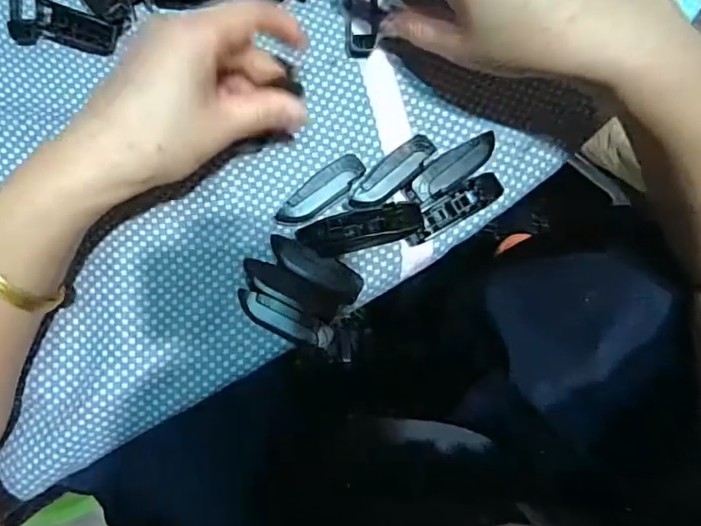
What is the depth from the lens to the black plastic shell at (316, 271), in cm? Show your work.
Opposite edges: (271, 238), (359, 294)
Physical span across the view ~ 5.7 cm
Span in the image = sqrt((359 - 271)**2 + (294 - 238)**2) = 104 px
Focal length ~ 510 px
Distance from the camera = focal length * physical span / span in the image = 510 * 5.7 / 104 = 28.0 cm
